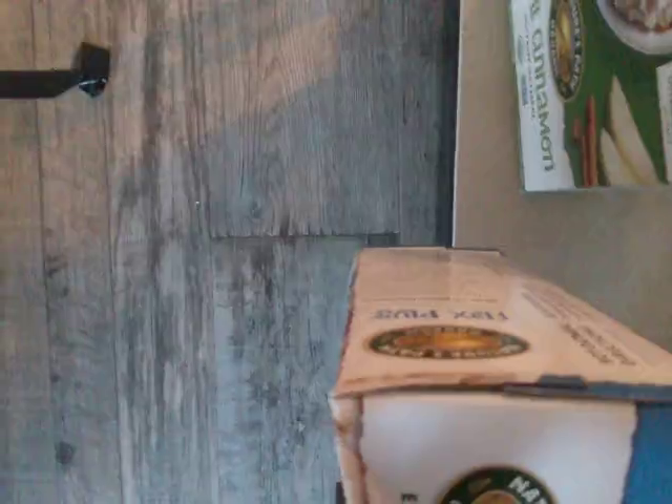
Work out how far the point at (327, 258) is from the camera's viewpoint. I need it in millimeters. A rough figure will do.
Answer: 442 mm
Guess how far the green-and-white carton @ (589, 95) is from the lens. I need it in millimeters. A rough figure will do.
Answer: 254 mm
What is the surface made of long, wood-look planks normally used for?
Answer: Walking on
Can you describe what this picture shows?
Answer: A worn cardboard box with an oval logo juts up close to the camera, with a green-and-white cinnamon-labelled box on a plain surface at the upper right and a weathered plank floor on the left.
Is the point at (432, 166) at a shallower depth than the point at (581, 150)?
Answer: no
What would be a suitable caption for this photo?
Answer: Two printed food boxes seen from above, near a grey wood-look floor.
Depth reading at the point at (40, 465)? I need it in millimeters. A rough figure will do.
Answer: 458 mm
